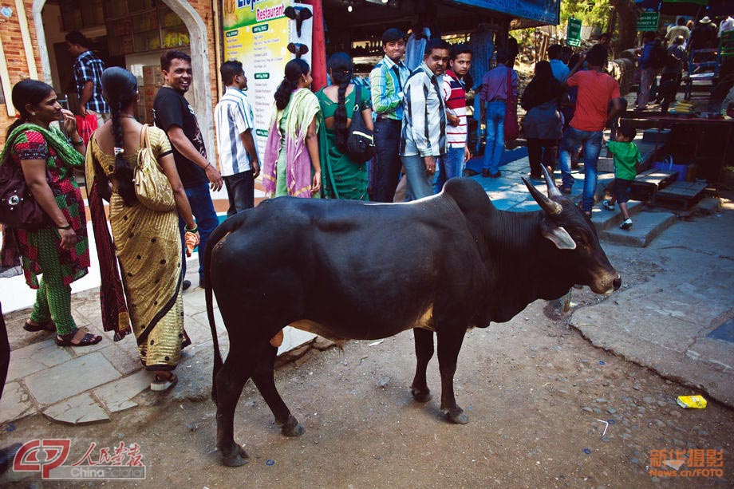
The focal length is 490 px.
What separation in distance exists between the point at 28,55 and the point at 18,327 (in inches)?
173

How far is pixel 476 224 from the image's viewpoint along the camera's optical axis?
9.21 feet

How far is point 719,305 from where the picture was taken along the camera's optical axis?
4371 millimetres

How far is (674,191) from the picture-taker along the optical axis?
753cm

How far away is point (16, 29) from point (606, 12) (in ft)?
76.1

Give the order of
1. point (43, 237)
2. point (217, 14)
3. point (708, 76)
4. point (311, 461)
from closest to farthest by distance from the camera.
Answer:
point (311, 461)
point (43, 237)
point (217, 14)
point (708, 76)

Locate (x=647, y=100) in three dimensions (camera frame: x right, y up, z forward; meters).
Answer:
(7.99, 4.09, 13.87)

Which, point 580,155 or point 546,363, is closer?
point 546,363

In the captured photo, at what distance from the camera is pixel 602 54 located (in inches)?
254

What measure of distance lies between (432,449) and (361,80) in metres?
4.11

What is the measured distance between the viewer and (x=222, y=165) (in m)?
4.64

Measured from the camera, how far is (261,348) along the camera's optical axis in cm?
254

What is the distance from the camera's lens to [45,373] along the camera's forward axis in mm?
3342

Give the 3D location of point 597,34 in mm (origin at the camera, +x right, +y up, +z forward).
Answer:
(9513, 8672, 20125)

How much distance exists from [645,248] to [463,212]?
4.25 m

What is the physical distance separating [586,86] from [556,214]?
4.48 meters

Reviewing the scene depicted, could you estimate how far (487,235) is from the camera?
9.27ft

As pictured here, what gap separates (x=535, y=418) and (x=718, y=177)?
7992mm

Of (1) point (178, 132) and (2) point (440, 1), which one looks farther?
(2) point (440, 1)

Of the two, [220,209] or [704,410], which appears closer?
[704,410]

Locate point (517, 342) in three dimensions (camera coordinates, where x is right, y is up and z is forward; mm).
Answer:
(1224, -799, 3963)

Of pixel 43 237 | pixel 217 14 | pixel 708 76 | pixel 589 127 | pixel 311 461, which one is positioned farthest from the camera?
pixel 708 76

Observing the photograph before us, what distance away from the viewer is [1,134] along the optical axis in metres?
6.55
